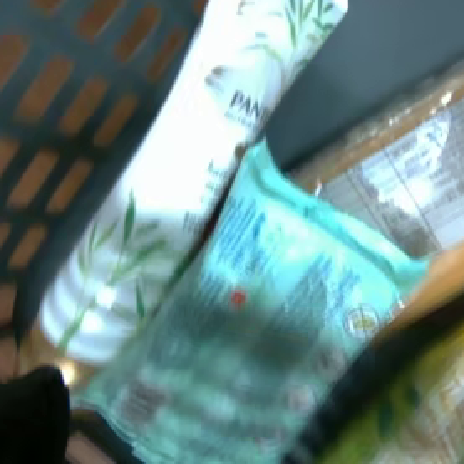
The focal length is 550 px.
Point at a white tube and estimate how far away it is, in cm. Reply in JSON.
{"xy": [277, 4], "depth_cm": 20.2}
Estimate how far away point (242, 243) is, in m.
0.192
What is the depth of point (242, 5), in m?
0.194
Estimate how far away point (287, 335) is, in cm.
19.9
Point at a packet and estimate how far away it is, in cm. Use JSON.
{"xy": [295, 283], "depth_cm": 19.5}
